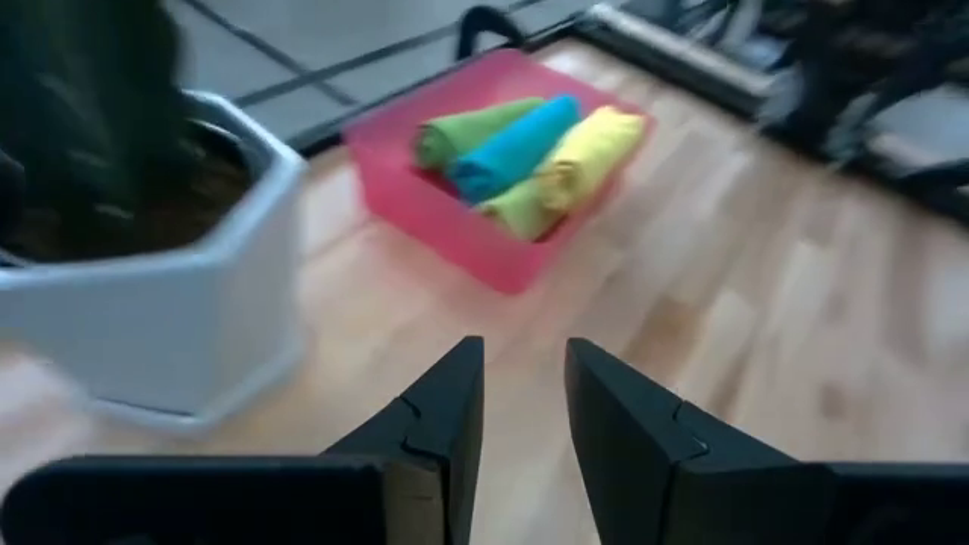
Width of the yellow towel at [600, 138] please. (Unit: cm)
4.7
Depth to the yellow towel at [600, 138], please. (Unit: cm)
40.1
